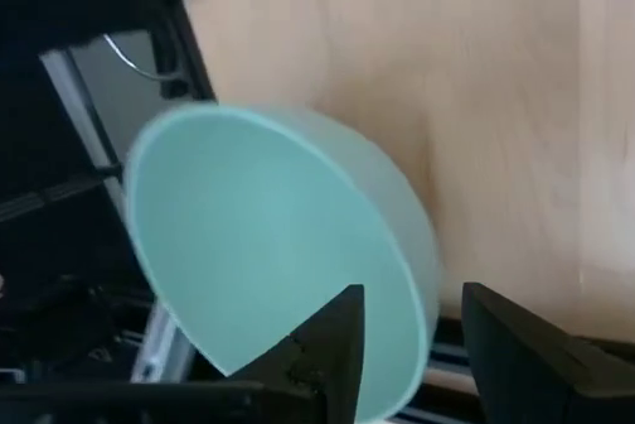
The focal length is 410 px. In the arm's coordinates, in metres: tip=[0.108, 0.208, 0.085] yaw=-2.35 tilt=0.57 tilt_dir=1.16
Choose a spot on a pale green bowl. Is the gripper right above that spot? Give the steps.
Pale green bowl: at (270, 246)
Going straight down, the gripper lands at: (502, 181)
Error right in the image ≈ -0.108 m
Error up in the image ≈ -0.050 m
Image right, in the arm's axes = (cos(yaw), sin(yaw)) = (cos(-2.35), sin(-2.35)) = (-0.703, -0.711)
Image up, in the arm's axes = (-sin(yaw), cos(yaw)) = (0.711, -0.703)
Move = error right × image right + error up × image up = -0.108 × (-0.703, -0.711) + (-0.050) × (0.711, -0.703) = (0.040, 0.112) m
Goal = tip + move = (0.108, 0.208) + (0.040, 0.112) = (0.148, 0.320) m
Length of the move = √(0.040² + 0.112²) = 0.119 m
Lined up (within 0.02 m)? 0.119 ≥ 0.02, so no
